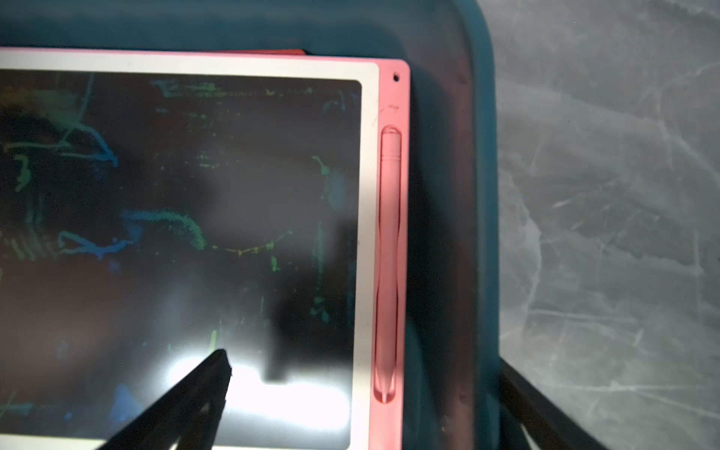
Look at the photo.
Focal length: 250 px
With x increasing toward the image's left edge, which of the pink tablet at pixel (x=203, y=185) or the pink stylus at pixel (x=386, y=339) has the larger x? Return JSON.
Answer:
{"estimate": "the pink tablet"}
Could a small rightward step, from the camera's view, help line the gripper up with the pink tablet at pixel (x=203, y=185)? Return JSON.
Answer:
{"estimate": "no"}
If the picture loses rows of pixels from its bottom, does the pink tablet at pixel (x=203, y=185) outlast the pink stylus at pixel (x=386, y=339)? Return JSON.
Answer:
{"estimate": "yes"}
